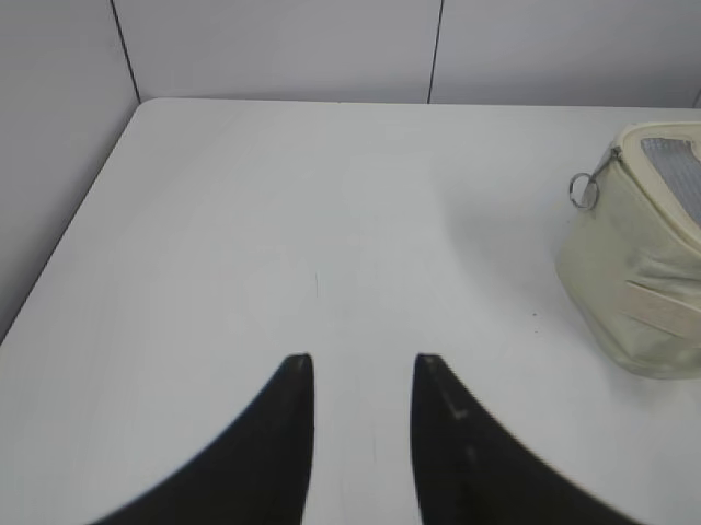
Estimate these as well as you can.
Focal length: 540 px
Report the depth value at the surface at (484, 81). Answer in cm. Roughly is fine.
Close to 73 centimeters.

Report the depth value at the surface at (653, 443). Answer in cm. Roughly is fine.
Close to 37 centimeters.

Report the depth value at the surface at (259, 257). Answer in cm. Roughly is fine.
Close to 49 centimeters.

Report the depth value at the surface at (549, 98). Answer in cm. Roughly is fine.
Close to 76 centimeters.

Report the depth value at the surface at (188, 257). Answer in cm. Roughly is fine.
Close to 49 centimeters.

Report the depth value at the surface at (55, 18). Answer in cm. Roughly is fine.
Close to 52 centimeters.

